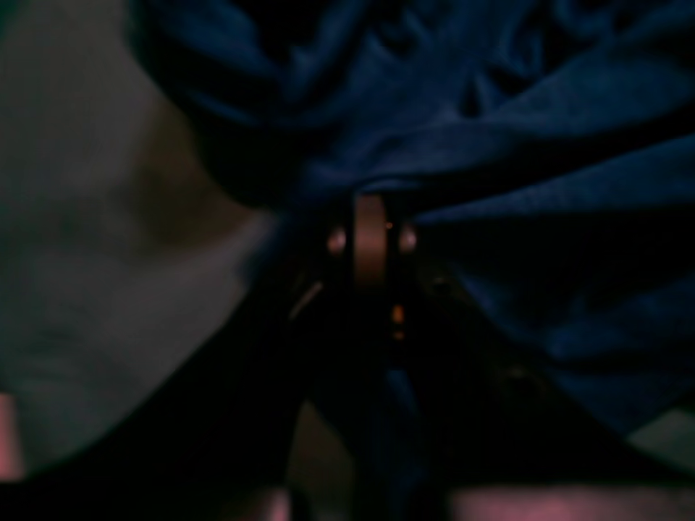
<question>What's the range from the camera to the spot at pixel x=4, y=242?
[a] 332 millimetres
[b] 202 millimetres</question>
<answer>[b]</answer>
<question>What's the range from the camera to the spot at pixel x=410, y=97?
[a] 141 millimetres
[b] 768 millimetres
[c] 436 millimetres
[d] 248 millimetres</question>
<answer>[a]</answer>
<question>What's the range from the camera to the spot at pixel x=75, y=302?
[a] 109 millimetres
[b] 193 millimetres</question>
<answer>[b]</answer>
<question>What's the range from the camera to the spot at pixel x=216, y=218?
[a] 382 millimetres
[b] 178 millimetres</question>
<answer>[b]</answer>
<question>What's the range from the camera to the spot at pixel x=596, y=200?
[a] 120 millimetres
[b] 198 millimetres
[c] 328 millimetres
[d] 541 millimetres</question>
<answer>[a]</answer>
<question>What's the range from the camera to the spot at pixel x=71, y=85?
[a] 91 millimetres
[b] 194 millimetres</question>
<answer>[b]</answer>
